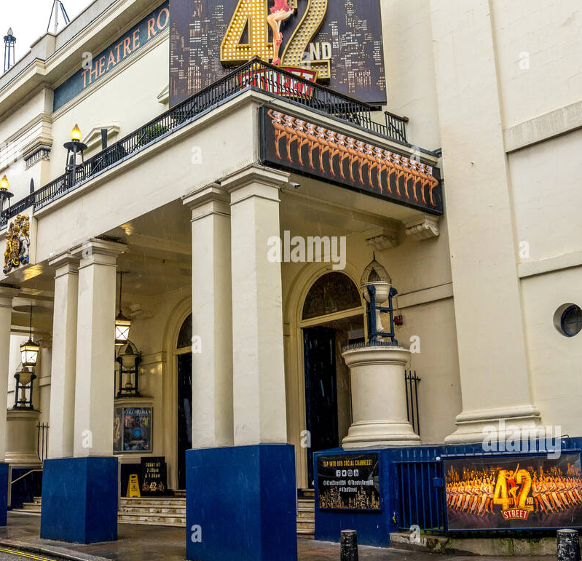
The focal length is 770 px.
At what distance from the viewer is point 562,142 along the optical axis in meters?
12.6

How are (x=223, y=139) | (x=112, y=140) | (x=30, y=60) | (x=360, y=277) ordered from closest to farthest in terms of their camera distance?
(x=223, y=139), (x=360, y=277), (x=112, y=140), (x=30, y=60)

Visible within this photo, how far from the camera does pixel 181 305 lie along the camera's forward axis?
71.9ft

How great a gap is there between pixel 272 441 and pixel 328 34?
9.10 m

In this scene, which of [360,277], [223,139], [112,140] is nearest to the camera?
[223,139]

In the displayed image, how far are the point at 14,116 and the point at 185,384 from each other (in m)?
13.5

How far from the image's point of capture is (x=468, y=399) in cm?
1316

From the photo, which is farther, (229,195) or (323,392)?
(323,392)

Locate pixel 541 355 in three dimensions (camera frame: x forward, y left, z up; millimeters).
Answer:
(12436, -4062, -1215)

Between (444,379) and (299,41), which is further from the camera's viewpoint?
(299,41)

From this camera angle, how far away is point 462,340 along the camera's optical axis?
527 inches

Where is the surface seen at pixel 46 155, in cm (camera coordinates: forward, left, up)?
(2686, 843, 432)

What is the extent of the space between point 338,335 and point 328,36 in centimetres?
662

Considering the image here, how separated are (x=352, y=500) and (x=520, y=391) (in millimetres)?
3319

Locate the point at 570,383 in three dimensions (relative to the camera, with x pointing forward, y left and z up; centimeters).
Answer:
(1197, -437, -160)

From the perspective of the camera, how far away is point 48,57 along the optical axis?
26.8 metres

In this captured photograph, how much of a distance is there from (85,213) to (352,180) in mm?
6004

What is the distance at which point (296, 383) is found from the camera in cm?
1778

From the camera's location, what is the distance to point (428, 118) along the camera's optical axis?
15091mm

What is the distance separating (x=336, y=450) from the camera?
13143mm

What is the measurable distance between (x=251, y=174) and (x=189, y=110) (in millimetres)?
2982

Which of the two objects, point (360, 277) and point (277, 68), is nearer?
point (277, 68)

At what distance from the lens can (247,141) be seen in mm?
11762
